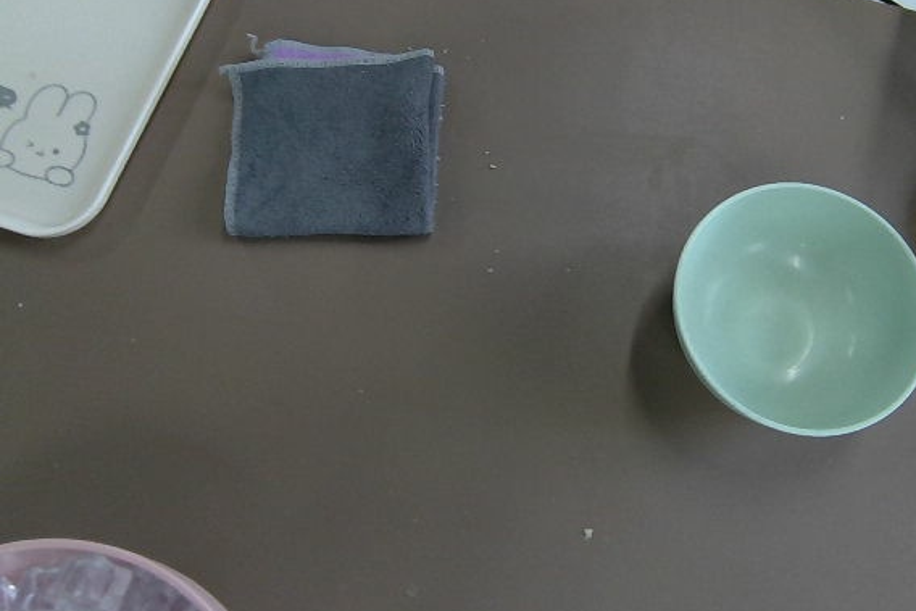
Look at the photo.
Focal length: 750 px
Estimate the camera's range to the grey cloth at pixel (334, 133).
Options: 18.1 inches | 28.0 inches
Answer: 18.1 inches
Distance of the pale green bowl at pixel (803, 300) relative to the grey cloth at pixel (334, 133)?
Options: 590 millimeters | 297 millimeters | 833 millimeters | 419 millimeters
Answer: 297 millimeters
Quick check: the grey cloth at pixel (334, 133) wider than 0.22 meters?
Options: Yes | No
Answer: No
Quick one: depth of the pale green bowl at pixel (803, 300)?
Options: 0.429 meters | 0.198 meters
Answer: 0.429 meters
